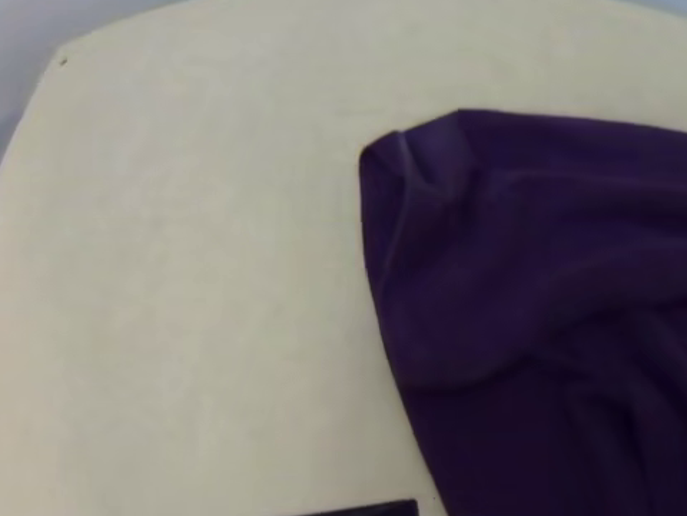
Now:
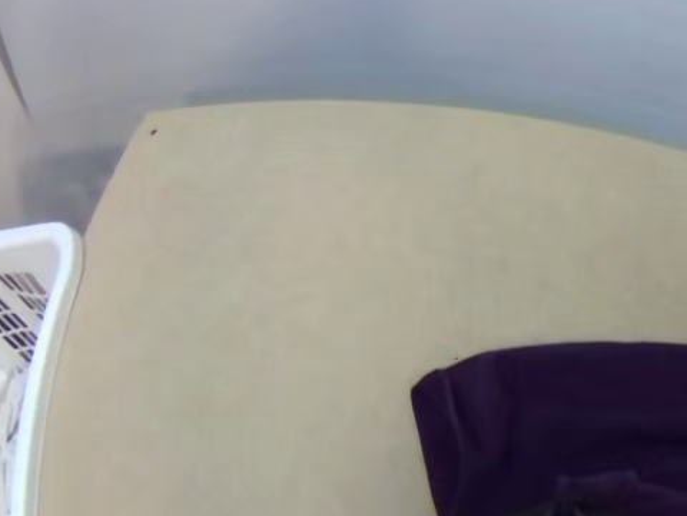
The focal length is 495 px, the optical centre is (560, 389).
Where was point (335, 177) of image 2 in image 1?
[248, 56]
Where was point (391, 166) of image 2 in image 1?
[310, 37]
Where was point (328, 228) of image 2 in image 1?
[237, 107]
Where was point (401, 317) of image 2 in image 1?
[318, 187]
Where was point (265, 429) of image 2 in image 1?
[165, 340]
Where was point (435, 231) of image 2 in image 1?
[359, 92]
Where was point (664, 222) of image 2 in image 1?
[631, 73]
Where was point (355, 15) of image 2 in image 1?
out of view
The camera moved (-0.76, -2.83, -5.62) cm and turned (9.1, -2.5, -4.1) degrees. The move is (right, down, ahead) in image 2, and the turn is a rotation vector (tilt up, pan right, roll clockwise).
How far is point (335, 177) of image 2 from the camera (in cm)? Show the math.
Match in image 1: (248, 56)
Lens distortion: too large to triangulate
Depth by eye ≈ 28.8 cm
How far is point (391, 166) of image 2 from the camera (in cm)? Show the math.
Match in image 1: (310, 37)
Lens distortion: too large to triangulate
Depth by eye ≈ 30.2 cm
